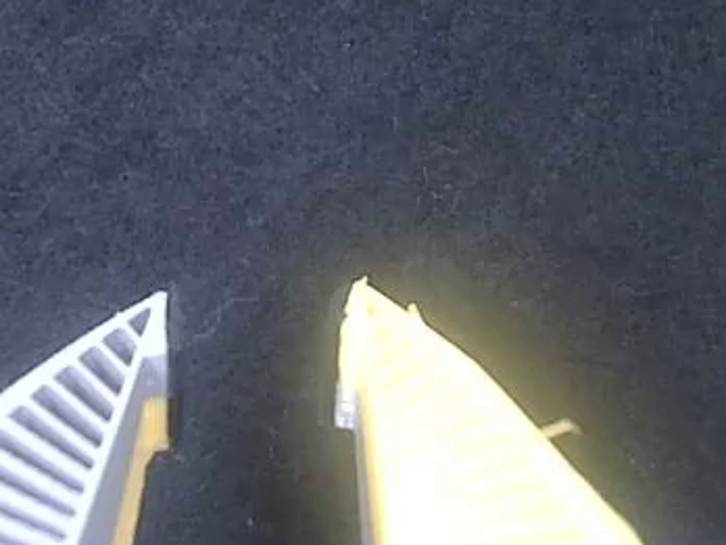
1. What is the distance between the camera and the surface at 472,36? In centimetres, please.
It's roughly 17.4 centimetres from the lens.
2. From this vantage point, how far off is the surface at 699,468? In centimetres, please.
Approximately 17.8 centimetres.
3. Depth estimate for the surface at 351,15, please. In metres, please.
Depth: 0.169 metres.
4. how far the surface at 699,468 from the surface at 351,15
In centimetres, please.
Roughly 10.1 centimetres.
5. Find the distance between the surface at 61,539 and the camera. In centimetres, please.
It's roughly 8.6 centimetres from the lens.
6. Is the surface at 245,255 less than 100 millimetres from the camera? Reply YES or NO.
NO
